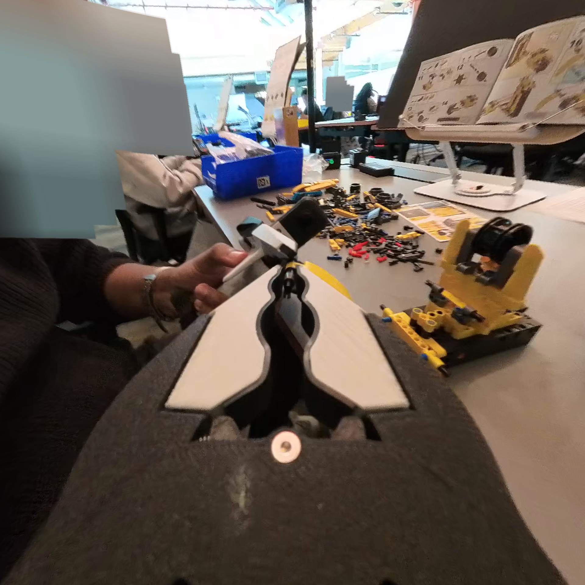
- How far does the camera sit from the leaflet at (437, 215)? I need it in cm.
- 49.6 cm
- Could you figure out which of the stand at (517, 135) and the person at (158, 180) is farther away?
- the person
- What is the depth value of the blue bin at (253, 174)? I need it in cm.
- 72.5 cm
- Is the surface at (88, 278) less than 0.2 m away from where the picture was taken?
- no
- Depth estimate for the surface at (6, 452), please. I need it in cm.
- 14.8 cm
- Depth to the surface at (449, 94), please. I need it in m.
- 0.496 m
